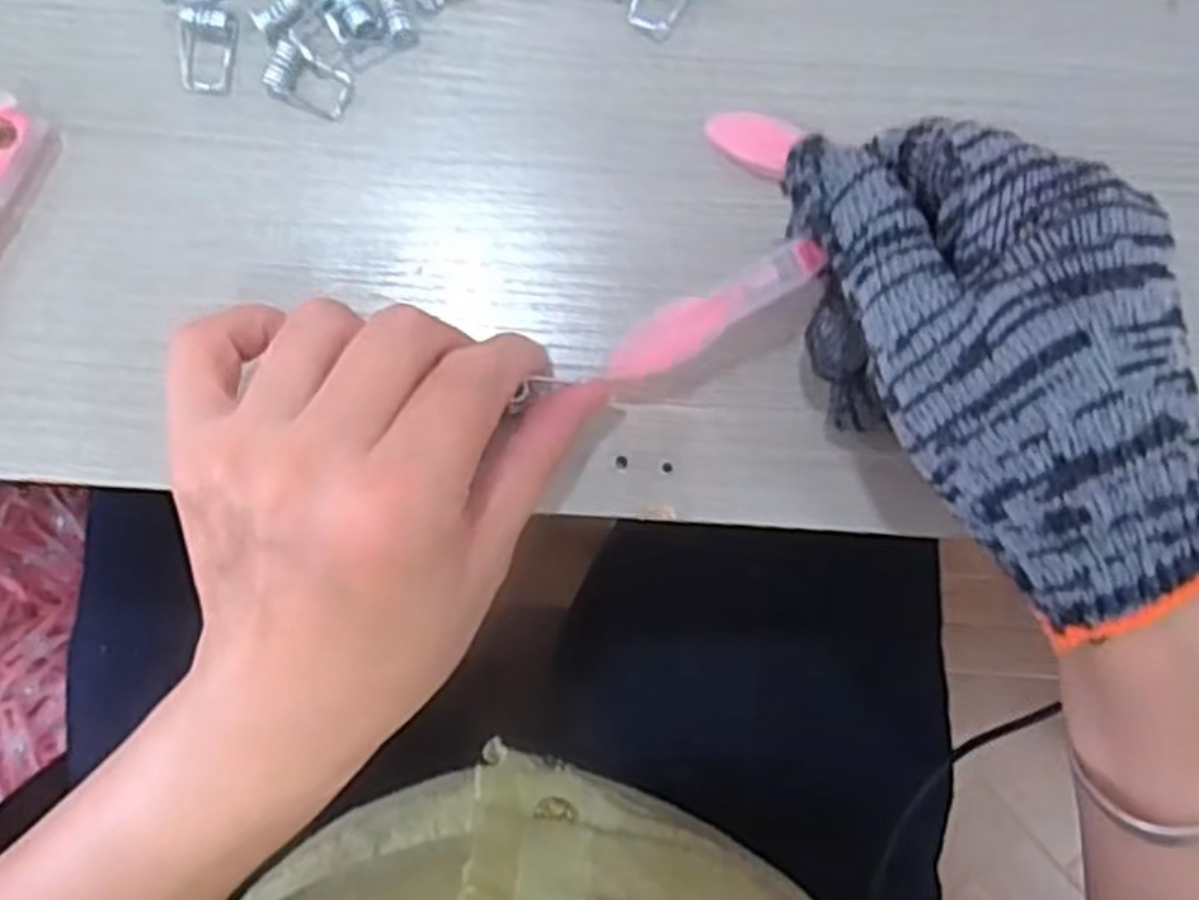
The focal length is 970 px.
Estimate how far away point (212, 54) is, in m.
0.274
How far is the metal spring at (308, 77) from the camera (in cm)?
27.7
